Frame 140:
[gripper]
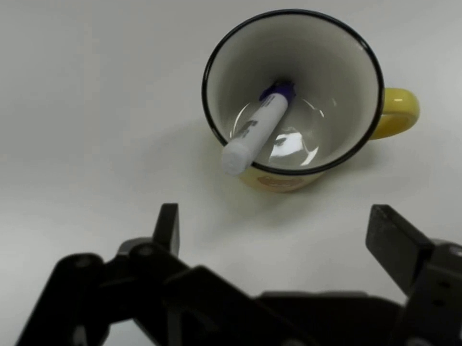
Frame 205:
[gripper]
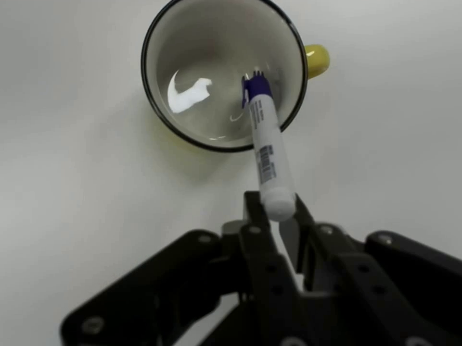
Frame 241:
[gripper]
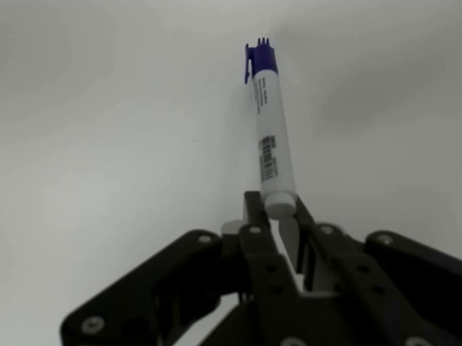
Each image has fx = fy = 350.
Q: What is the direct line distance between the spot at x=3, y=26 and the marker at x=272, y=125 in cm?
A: 22.4 centimetres
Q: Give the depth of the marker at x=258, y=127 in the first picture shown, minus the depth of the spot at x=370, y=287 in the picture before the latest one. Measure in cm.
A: 9.3 centimetres
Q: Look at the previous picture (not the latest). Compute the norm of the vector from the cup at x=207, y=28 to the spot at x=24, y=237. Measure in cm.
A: 20.3 centimetres
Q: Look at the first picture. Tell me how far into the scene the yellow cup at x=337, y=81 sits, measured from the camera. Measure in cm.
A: 22.7 centimetres
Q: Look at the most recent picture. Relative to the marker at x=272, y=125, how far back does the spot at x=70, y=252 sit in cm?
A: 11.6 centimetres
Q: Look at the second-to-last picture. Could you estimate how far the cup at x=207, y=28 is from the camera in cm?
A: 24.0 centimetres
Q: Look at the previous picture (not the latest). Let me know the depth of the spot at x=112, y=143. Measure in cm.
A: 27.0 centimetres
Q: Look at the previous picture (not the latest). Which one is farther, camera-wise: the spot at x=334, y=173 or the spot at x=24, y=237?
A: the spot at x=334, y=173
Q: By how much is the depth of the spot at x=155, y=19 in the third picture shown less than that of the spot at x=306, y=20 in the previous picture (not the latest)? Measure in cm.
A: 5.1 centimetres
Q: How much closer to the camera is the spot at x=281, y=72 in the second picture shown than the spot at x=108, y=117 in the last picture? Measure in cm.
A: 3.7 centimetres
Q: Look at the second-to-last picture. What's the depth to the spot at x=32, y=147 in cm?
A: 25.8 centimetres
